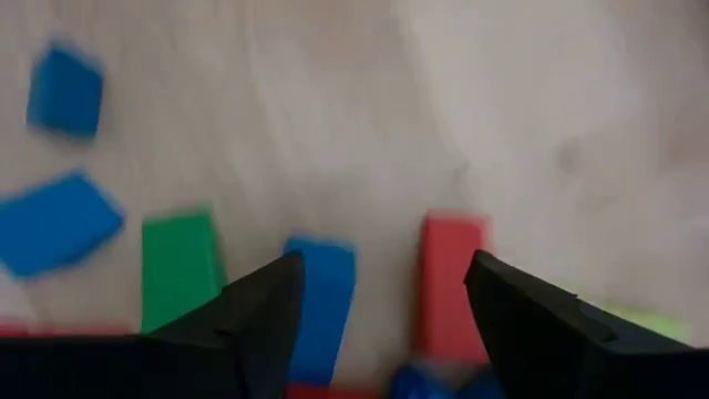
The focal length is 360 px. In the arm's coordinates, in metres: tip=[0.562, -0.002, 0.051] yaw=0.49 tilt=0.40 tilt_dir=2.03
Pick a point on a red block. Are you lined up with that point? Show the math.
Red block: at (450, 276)
Spot straight below the gripper: (378, 248)
Gap right in the picture ~ 0.029 m
Gap up in the picture ~ -0.011 m
Picture right, in the arm's axes = (cos(yaw), sin(yaw)) = (cos(0.49), sin(0.49)) = (0.882, 0.471)
Picture up, in the arm's axes = (-sin(yaw), cos(yaw)) = (-0.471, 0.882)
Move = gap right * picture right + gap up * picture up = 0.029 * (0.882, 0.471) + (-0.011) * (-0.471, 0.882) = (0.031, 0.004) m
New position = tip + move = (0.562, -0.002) + (0.031, 0.004) = (0.593, 0.002) m
Distance to move = sqrt(0.031**2 + 0.004**2) = 0.031 m
Lined up (within 0.02 m)? 0.031 >= 0.02, so no
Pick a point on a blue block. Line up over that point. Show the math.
Blue block: at (321, 298)
Spot straight below the gripper: (378, 248)
Gap right in the picture ~ -0.023 m
Gap up in the picture ~ -0.017 m
Picture right, in the arm's axes = (cos(yaw), sin(yaw)) = (cos(0.49), sin(0.49)) = (0.882, 0.471)
Picture up, in the arm's axes = (-sin(yaw), cos(yaw)) = (-0.471, 0.882)
Move = gap right * picture right + gap up * picture up = -0.023 * (0.882, 0.471) + (-0.017) * (-0.471, 0.882) = (-0.012, -0.026) m
New position = tip + move = (0.562, -0.002) + (-0.012, -0.026) = (0.550, -0.028) m
Distance to move = sqrt((-0.012)**2 + (-0.026)**2) = 0.029 m
Already lined up (within 0.02 m)? 0.029 >= 0.02, so no
